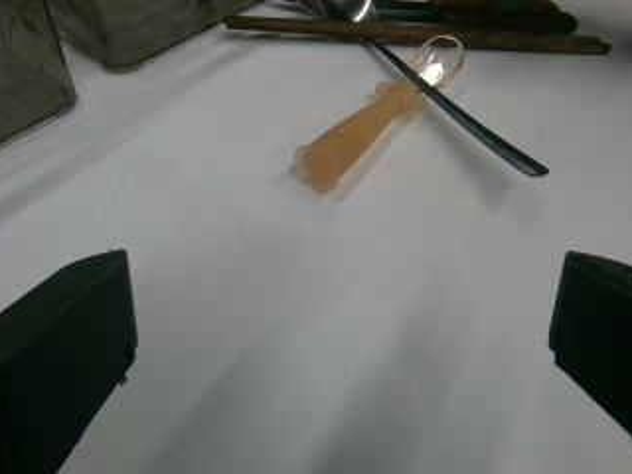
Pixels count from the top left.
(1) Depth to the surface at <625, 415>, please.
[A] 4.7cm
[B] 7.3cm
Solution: [B] 7.3cm
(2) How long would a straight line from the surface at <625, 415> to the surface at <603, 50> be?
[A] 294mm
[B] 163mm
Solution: [A] 294mm
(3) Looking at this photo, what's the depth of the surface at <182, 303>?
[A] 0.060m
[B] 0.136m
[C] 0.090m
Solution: [B] 0.136m
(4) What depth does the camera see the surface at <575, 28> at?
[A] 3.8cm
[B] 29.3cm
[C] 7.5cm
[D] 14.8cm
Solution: [B] 29.3cm
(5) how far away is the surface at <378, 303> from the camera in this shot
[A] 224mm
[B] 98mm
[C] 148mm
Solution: [C] 148mm
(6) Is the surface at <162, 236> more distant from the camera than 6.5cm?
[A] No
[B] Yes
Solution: [B] Yes
